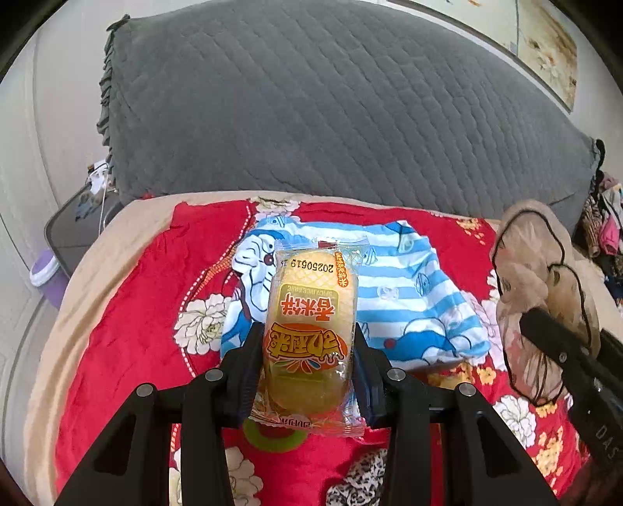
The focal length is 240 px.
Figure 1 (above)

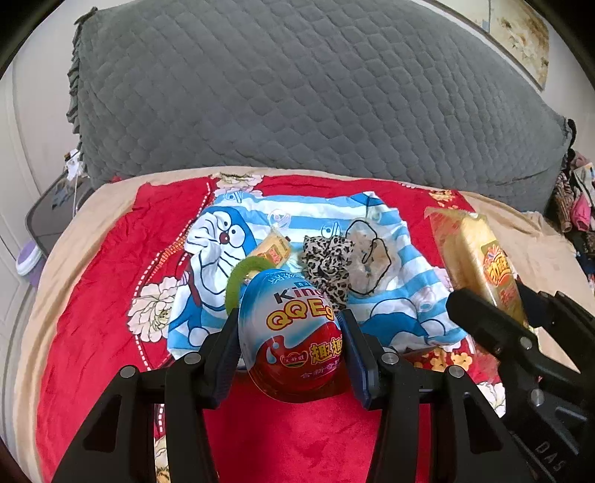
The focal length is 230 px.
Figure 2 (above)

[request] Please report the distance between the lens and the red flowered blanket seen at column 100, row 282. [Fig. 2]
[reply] 10.3 in
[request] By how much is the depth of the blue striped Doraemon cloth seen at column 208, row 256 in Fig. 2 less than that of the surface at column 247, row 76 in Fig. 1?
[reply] 5.7 in
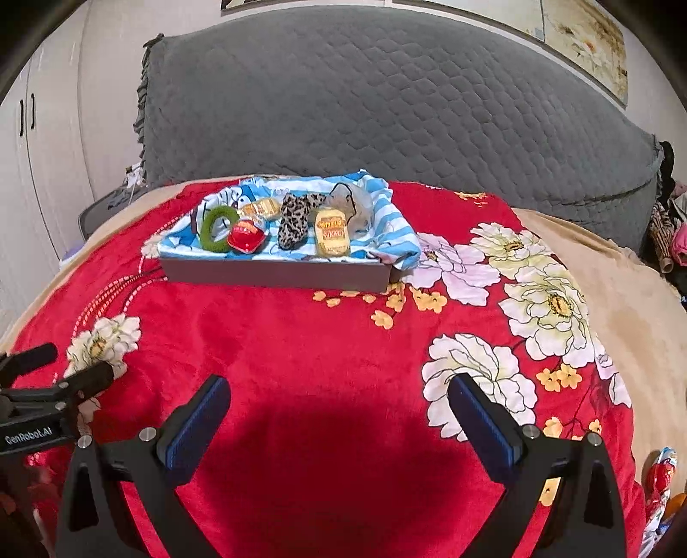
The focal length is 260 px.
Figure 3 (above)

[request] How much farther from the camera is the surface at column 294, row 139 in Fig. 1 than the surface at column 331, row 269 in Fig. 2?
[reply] 10.3 in
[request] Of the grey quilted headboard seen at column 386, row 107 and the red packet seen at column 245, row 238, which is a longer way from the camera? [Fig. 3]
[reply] the grey quilted headboard
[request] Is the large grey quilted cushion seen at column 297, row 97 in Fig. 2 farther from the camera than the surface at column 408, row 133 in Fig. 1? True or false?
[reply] false
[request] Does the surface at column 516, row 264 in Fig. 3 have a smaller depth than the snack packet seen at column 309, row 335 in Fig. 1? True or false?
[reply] false
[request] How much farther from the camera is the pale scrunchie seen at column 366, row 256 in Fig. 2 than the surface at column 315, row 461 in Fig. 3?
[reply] 5.8 in
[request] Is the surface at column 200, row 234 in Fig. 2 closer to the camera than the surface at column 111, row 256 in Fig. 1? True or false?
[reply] true
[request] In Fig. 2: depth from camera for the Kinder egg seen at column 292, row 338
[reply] 3.5 in
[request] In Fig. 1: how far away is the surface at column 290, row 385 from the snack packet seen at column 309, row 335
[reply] 0.9 in
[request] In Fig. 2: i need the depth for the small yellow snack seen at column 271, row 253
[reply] 11.8 in
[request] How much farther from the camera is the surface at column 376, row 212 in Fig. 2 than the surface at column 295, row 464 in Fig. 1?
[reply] 5.7 in
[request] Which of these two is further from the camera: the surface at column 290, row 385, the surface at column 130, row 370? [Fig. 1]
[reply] the surface at column 130, row 370
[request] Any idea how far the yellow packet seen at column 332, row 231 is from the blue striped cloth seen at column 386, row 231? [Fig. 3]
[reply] 2.6 in
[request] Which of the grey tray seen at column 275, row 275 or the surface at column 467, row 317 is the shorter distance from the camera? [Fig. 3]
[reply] the surface at column 467, row 317
